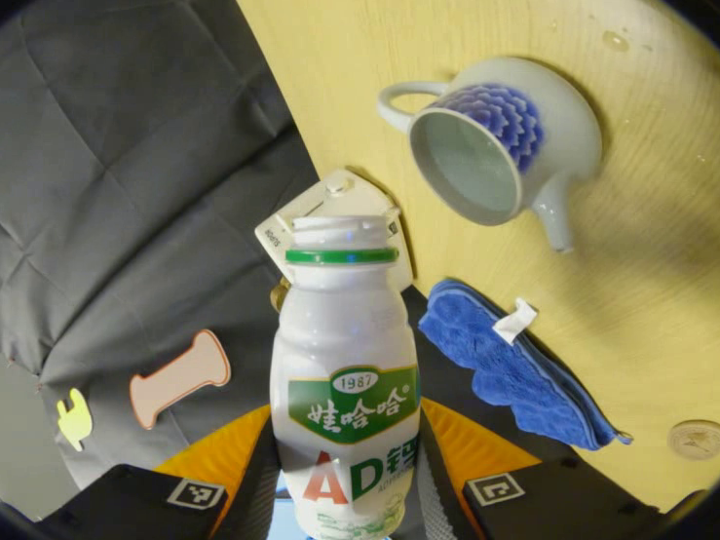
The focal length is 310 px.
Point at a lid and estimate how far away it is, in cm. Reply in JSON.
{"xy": [336, 239], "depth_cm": 10.1}
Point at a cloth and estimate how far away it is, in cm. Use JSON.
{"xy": [522, 380], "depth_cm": 31.6}
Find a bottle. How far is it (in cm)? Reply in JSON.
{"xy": [345, 397], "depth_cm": 9.3}
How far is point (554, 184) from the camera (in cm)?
10.5
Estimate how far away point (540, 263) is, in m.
0.231
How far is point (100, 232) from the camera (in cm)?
56.9
